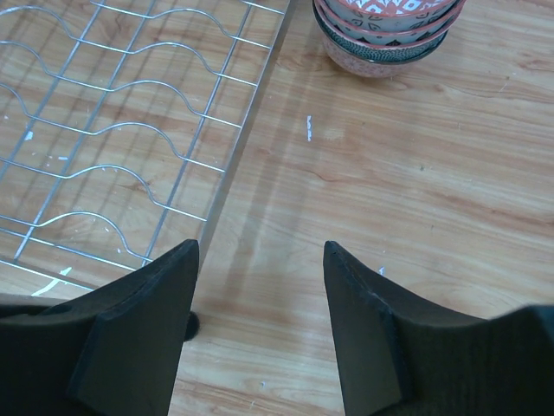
In order to align with the top bowl at column 372, row 15, should the arm translate left or right?
(A) left
(B) right
B
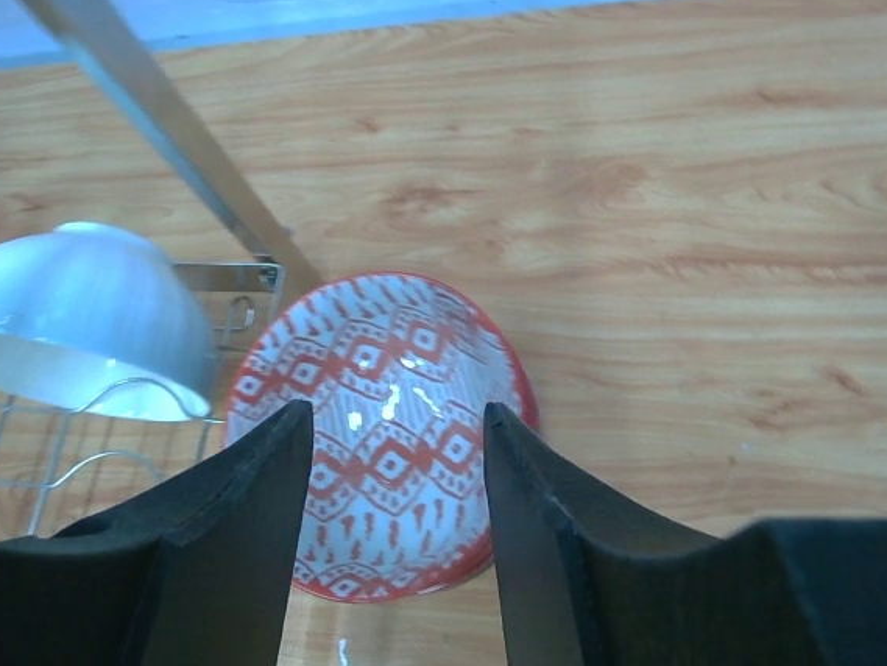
In order to align with the plain white glazed ceramic bowl at column 72, row 311, should the arm translate left or right?
(A) right
(B) left
B
